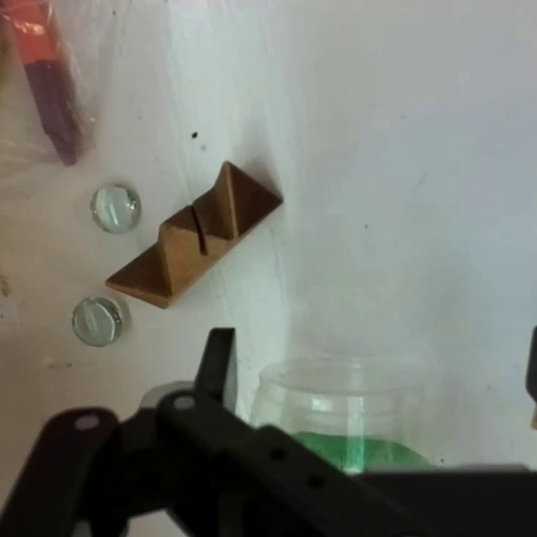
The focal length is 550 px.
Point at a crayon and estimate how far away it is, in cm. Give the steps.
Pixel: (59, 121)
Opposite edges: (30, 85), (68, 71)
Apparent size = √((68 − 30)² + (85 − 71)²) = 40 px
Real size ≈ 1.4 cm
Depth = focal length × real size ÷ apparent size = 550 × 1.4 ÷ 40 = 19.2 cm
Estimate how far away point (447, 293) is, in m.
0.185
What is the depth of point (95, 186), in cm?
20.3
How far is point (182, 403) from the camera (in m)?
0.114
